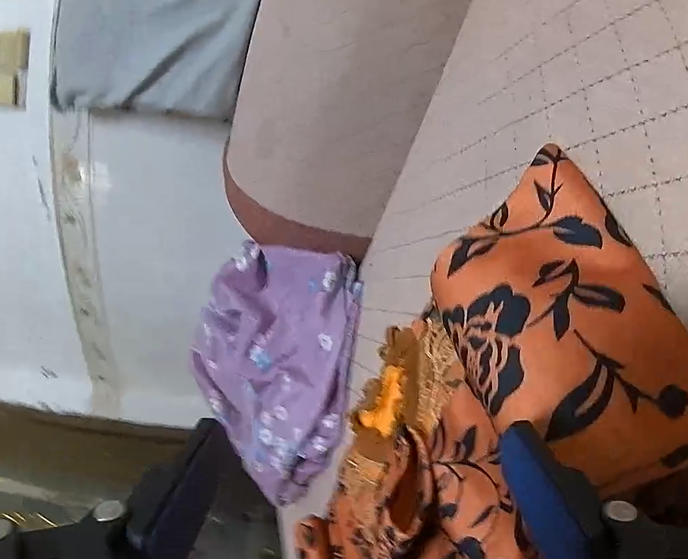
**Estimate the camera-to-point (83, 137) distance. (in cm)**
71.7 cm.

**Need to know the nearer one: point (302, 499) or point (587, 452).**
Point (587, 452).

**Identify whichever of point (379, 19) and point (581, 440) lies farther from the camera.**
Point (379, 19).

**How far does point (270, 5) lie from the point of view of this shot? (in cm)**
46.6 cm.

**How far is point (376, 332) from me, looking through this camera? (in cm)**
47.9 cm.

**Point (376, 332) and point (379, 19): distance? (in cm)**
34.9 cm.

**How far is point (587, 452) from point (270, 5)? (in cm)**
56.6 cm.

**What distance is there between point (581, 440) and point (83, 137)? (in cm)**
91.8 cm.

